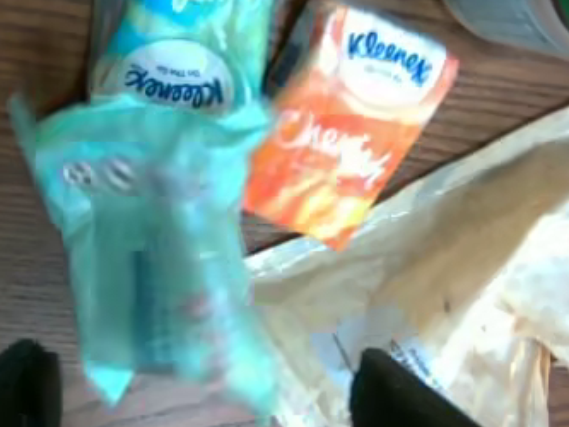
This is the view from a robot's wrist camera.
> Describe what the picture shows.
A blurry teal plastic packet hangs over a wooden surface with Kleenex tissue packs and a crumpled clear and tan bag, with dark gripper tips at the bottom edge.
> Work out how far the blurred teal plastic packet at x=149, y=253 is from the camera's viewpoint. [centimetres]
15.1 cm
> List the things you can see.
tissue packs, teal packet, crumpled plastic bag, wooden surface, gripper tips
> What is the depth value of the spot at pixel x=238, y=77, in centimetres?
16.7 cm
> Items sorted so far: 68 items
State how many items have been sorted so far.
So far, 68 items have been sorted.
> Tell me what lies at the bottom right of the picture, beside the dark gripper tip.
It is a crumpled, see-through plastic bag that looks tan.
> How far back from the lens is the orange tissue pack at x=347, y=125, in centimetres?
17.7 cm
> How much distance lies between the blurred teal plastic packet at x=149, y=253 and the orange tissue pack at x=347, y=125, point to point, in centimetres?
7.3 cm
